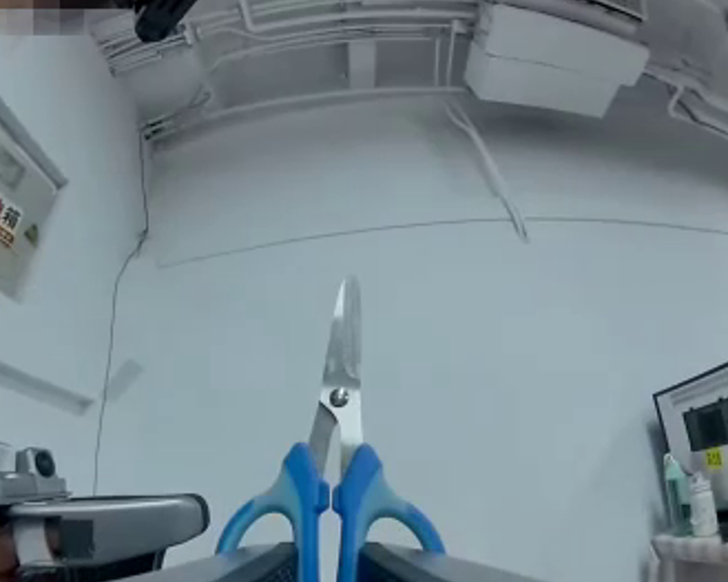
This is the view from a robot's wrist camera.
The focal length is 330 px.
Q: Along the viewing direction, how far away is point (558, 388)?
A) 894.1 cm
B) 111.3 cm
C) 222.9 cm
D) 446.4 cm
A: B
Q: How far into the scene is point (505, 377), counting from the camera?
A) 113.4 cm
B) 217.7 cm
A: A
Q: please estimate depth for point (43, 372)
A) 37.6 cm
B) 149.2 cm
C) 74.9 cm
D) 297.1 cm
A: C
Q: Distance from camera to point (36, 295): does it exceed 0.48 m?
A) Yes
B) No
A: A
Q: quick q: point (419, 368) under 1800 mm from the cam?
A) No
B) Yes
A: B
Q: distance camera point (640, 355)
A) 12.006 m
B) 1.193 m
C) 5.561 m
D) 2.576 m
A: B
